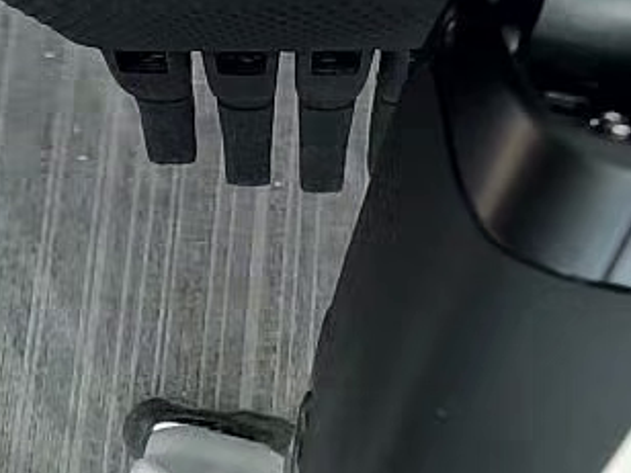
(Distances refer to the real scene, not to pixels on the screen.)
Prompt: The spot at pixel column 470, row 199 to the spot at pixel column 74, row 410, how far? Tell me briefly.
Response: 22.5 inches

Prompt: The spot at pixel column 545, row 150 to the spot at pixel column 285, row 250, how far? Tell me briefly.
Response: 21.7 inches

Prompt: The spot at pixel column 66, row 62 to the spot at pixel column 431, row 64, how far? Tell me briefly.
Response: 22.9 inches

